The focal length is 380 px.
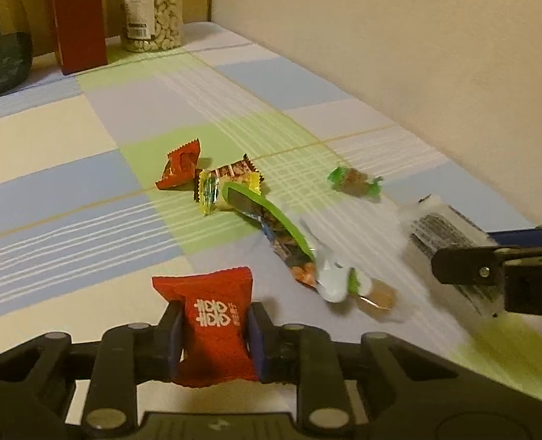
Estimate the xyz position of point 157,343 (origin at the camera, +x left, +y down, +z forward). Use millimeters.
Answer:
(31, 35, 100)

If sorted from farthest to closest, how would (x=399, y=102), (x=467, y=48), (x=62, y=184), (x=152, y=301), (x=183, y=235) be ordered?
(x=399, y=102)
(x=467, y=48)
(x=62, y=184)
(x=183, y=235)
(x=152, y=301)

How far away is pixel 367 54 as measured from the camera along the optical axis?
0.424 m

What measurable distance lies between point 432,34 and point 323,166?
19.3 cm

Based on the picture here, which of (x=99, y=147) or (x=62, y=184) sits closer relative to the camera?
(x=62, y=184)

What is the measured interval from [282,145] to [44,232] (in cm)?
22.5

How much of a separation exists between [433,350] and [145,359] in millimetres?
184

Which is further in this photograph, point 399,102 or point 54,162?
point 399,102

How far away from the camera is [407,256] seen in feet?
0.875

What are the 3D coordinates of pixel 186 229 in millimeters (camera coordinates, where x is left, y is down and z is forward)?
(59, 7, 264)

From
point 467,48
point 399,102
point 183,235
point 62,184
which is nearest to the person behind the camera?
point 183,235

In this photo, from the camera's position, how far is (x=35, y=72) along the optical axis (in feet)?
1.491

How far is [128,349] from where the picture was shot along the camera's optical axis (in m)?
0.086

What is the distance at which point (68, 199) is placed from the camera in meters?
0.273

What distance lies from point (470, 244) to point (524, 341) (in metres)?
0.098

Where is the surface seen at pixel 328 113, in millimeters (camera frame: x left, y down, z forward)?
(-67, -120, 417)

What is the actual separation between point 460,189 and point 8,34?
1.867 ft

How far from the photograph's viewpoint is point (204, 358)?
13.5 cm

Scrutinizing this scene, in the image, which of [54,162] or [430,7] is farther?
[430,7]

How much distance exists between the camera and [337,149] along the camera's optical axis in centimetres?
36.2

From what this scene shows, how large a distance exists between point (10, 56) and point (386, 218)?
19.35 inches

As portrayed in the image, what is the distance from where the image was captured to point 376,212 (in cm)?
29.9

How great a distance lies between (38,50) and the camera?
49.2cm
